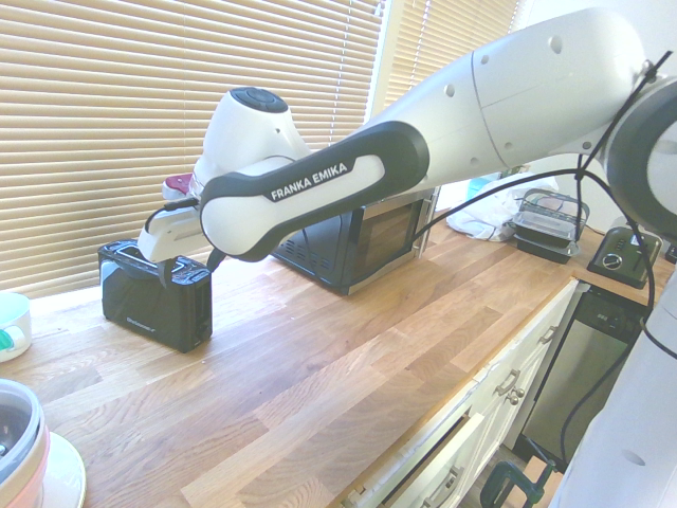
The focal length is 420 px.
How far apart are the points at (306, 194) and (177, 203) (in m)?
0.231
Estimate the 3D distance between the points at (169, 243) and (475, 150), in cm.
40.7
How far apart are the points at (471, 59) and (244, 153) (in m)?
0.268
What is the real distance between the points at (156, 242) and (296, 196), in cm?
25.0
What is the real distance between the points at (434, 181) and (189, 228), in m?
0.345
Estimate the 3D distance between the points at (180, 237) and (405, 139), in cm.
35.9
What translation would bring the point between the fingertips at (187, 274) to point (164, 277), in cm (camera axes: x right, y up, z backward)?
-1.6, -0.2, 5.5
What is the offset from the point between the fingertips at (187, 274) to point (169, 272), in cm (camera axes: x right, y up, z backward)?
-0.3, 0.6, 6.8
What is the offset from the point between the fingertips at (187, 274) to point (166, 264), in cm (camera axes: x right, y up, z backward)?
0.0, 2.0, 8.7
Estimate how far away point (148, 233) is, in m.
0.546
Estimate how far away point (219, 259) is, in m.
0.716
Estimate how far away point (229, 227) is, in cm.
42.5
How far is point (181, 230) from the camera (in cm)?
55.9
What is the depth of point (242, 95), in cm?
47.5
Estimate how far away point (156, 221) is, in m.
0.533
